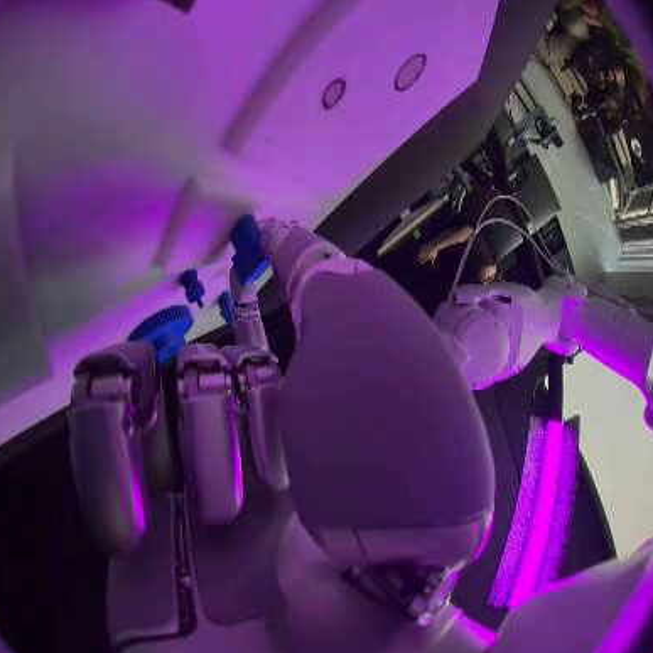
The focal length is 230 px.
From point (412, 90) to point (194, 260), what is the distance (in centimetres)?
15.6

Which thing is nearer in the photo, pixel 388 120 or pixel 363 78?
pixel 363 78

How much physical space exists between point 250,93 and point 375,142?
0.363ft

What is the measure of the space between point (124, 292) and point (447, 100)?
10.62 inches

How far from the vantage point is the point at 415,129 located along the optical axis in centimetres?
16.3

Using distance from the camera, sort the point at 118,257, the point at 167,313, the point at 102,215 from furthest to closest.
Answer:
the point at 167,313
the point at 118,257
the point at 102,215

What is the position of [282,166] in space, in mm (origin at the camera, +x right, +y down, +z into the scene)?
(-21, -65, 103)

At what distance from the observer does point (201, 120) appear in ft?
0.188

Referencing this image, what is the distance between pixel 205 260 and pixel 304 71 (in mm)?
101

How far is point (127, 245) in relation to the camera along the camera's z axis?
7.2cm

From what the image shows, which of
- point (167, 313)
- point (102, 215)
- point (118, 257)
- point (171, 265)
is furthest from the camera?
point (167, 313)

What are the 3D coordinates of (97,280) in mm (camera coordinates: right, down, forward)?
(-104, -17, 69)

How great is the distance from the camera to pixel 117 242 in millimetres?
66

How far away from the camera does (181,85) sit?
42 mm

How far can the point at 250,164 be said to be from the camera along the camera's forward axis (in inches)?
3.45

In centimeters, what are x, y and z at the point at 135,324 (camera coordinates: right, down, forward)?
(-13.9, -0.1, 13.0)

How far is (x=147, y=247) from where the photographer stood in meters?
0.084

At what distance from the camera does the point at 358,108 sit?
0.097m

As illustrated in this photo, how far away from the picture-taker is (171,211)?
8.0cm

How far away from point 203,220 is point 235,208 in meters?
0.019

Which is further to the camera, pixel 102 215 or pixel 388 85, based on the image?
pixel 388 85

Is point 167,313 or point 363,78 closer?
point 363,78

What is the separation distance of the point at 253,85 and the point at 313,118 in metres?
0.033
